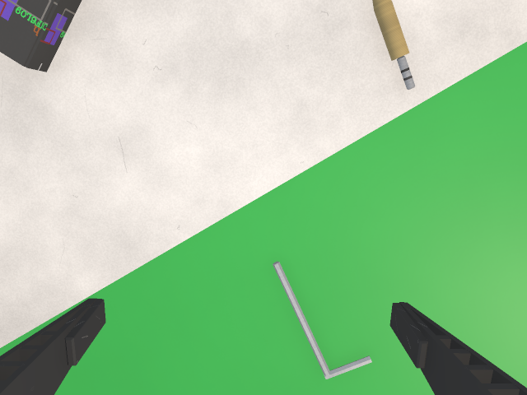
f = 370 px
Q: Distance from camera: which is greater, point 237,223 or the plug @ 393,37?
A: point 237,223
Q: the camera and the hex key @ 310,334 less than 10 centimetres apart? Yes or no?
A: no
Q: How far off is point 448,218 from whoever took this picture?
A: 17.6 centimetres
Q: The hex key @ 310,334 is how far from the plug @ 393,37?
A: 14.0 centimetres
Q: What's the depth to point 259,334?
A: 18.9 centimetres
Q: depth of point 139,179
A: 17.3 centimetres
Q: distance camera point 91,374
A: 19.4 centimetres
